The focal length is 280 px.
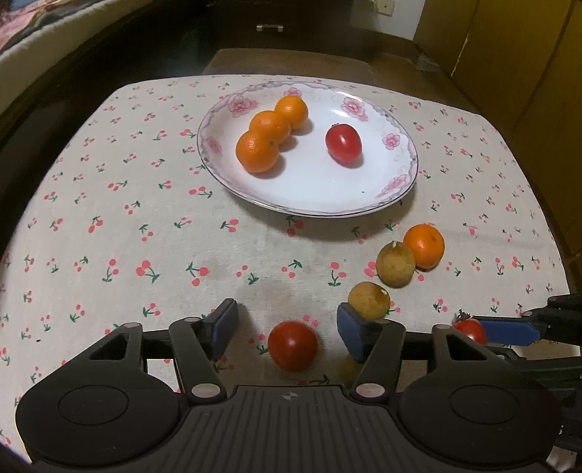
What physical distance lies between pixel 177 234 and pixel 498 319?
0.778 feet

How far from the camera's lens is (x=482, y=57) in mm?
661

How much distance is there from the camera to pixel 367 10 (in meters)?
1.00

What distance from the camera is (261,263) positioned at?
0.19m

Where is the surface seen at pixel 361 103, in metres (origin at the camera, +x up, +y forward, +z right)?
(0.140, 0.265, 0.074)

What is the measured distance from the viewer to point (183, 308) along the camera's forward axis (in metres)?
0.17

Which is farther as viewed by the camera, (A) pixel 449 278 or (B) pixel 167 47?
(B) pixel 167 47

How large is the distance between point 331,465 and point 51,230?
263 millimetres

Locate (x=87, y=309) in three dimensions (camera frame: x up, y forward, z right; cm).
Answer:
(-5.0, 15.2, -14.3)

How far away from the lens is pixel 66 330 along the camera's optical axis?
0.14 metres

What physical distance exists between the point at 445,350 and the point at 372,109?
0.25 m

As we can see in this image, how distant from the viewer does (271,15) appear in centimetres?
74.6

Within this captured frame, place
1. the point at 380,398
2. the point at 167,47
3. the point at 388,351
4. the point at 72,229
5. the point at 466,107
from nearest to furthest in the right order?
the point at 380,398 → the point at 388,351 → the point at 72,229 → the point at 167,47 → the point at 466,107

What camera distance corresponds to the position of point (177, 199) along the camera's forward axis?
0.688ft

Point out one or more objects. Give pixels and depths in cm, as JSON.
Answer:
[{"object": "flowered white plate", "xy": [398, 186], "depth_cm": 19.8}, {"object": "red tomato", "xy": [292, 345], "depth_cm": 14.1}, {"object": "cherry-print tablecloth", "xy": [116, 231], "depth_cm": 18.7}]

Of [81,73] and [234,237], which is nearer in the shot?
[234,237]

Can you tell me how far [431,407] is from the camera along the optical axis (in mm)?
48

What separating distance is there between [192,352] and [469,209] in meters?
0.27
